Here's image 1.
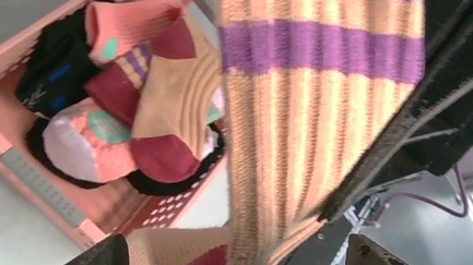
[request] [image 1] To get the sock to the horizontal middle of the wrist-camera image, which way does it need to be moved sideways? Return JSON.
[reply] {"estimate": "right"}
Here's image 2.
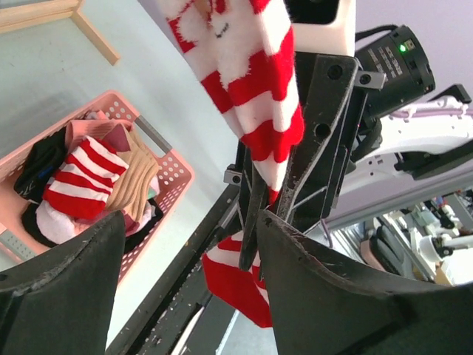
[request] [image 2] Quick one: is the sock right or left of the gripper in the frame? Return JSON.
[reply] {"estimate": "left"}
